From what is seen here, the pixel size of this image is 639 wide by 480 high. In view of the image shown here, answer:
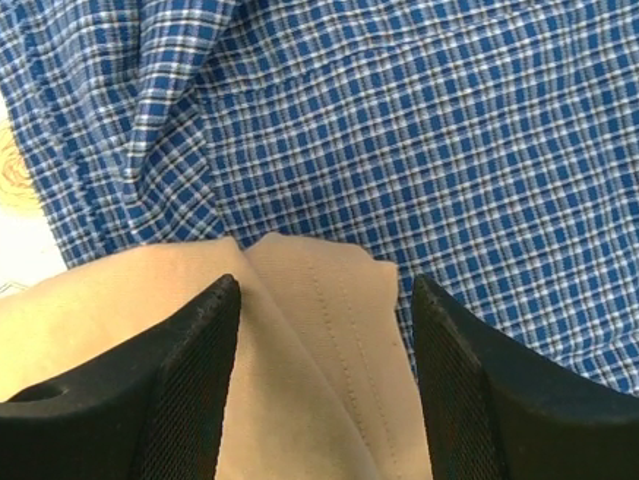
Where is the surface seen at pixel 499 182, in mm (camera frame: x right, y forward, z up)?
(57, 181, 18)

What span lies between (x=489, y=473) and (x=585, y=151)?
135mm

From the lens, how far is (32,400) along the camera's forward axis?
0.072 meters

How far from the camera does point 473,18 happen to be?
0.175 meters

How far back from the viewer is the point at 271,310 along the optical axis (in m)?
0.172

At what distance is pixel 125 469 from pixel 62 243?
0.512 feet

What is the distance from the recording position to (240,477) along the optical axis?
0.173m

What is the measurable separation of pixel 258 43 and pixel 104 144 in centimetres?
5.7

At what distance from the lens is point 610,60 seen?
0.177 meters

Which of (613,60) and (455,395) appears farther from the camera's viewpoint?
(613,60)

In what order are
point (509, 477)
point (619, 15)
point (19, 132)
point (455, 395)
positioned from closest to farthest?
1. point (509, 477)
2. point (455, 395)
3. point (619, 15)
4. point (19, 132)

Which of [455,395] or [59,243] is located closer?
[455,395]

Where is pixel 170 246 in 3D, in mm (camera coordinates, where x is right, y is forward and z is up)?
(-45, 174, -2)

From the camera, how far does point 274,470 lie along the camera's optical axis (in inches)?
6.79

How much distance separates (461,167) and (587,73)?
0.050m

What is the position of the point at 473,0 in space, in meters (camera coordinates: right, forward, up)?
(0.048, 0.174, 0.075)

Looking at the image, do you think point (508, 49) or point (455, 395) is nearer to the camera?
point (455, 395)

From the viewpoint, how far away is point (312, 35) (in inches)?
7.03

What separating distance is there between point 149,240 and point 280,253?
40mm

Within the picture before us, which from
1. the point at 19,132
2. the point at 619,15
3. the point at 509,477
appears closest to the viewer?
the point at 509,477

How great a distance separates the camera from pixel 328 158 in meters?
0.184

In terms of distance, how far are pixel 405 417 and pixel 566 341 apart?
0.187ft

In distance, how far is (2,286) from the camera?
0.699ft
